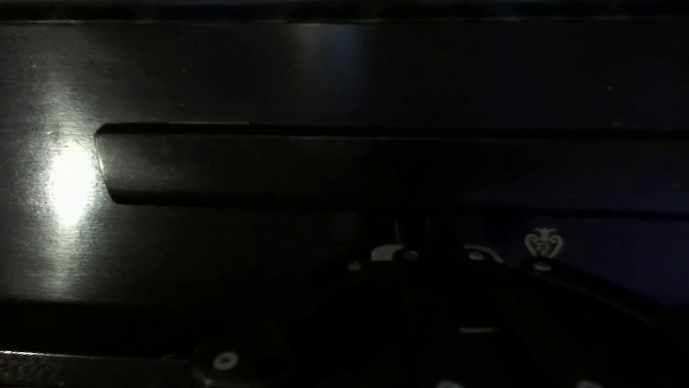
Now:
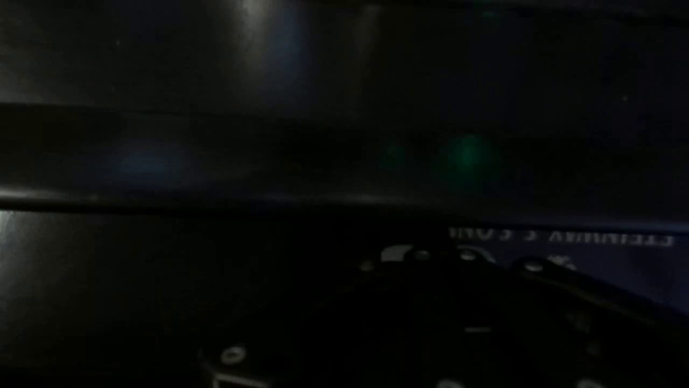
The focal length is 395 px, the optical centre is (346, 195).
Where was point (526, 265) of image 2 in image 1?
on the gripper
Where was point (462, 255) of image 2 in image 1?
on the gripper
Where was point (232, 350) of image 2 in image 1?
on the gripper
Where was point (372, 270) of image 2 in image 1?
on the gripper
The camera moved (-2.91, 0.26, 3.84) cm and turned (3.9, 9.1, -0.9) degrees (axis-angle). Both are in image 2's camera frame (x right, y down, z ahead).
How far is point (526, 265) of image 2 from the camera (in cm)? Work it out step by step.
Same point in image 1: it moves with the camera, so can't triangulate
Estimated depth ≈ 12.0 cm
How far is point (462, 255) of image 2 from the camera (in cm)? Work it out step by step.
Same point in image 1: it moves with the camera, so can't triangulate
Estimated depth ≈ 12.7 cm
